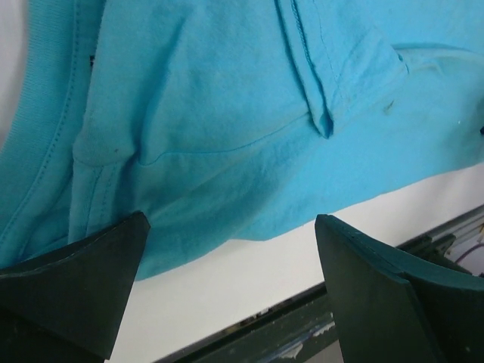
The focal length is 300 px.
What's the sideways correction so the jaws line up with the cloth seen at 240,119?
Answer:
0.5cm right
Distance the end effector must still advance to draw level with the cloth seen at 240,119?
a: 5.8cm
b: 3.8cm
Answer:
b: 3.8cm
